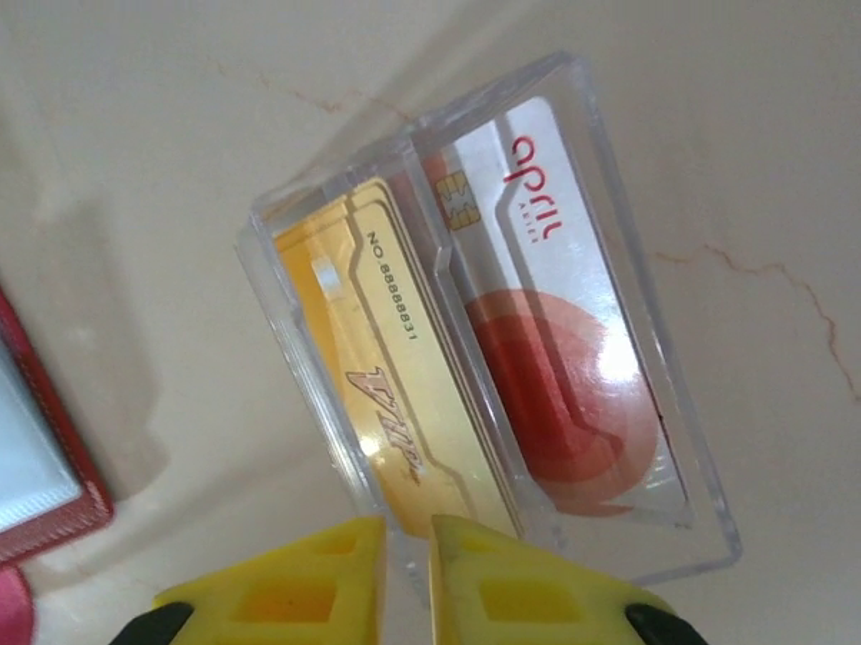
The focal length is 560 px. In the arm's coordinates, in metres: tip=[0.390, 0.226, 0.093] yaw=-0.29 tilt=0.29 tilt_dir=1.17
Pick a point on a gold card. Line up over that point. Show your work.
Gold card: at (376, 372)
Where the gripper would land: (402, 456)
Gap right in the image ≈ -0.006 m
Gap up in the image ≈ 0.020 m
Image right, in the arm's axes = (cos(yaw), sin(yaw)) = (cos(-0.29), sin(-0.29)) = (0.958, -0.286)
Image up, in the arm's axes = (-sin(yaw), cos(yaw)) = (0.286, 0.958)
Move = gap right × image right + gap up × image up = -0.006 × (0.958, -0.286) + 0.020 × (0.286, 0.958) = (0.000, 0.021) m
New position = tip + move = (0.390, 0.226) + (0.000, 0.021) = (0.390, 0.247) m
Length of the move = √(0.000² + 0.021²) = 0.021 m
Lined up before moving (within 0.02 m)? 0.021 ≥ 0.02, so no
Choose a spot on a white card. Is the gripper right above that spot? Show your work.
White card: at (561, 331)
Where the gripper would land: (402, 456)
Gap right in the image ≈ 0.031 m
Gap up in the image ≈ 0.032 m
Image right, in the arm's axes = (cos(yaw), sin(yaw)) = (cos(-0.29), sin(-0.29)) = (0.958, -0.286)
Image up, in the arm's axes = (-sin(yaw), cos(yaw)) = (0.286, 0.958)
Move = gap right × image right + gap up × image up = 0.031 × (0.958, -0.286) + 0.032 × (0.286, 0.958) = (0.039, 0.022) m
New position = tip + move = (0.390, 0.226) + (0.039, 0.022) = (0.429, 0.248) m
Length of the move = √(0.039² + 0.022²) = 0.045 m
Lined up (within 0.02 m)? 0.045 ≥ 0.02, so no
